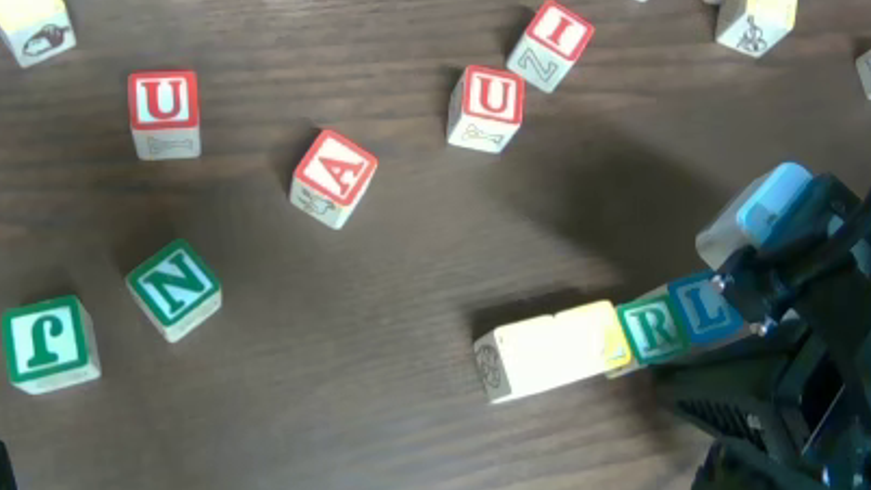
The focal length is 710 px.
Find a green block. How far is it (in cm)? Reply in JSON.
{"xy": [174, 282], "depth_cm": 28.9}
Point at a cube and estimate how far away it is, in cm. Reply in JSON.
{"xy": [48, 328], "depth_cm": 27.4}
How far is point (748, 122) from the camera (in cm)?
40.8
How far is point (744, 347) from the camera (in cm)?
27.3
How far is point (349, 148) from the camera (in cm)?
31.9
